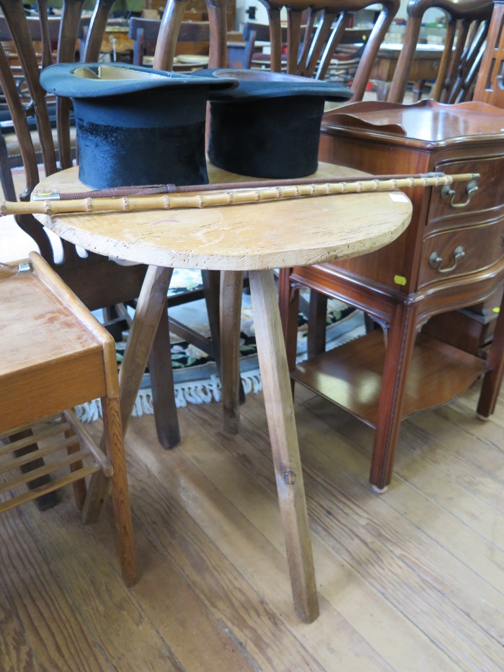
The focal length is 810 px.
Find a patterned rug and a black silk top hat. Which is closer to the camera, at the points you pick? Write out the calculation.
Patterned rug: at (205, 367), depth ≈ 220.5 cm
Black silk top hat: at (136, 122), depth ≈ 120.6 cm
Comparison: 120.6 < 220.5
Closer: black silk top hat
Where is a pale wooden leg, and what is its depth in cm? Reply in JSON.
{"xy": [284, 443], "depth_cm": 135.7}
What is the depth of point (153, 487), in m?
1.738
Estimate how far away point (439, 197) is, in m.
1.459
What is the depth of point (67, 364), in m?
1.184
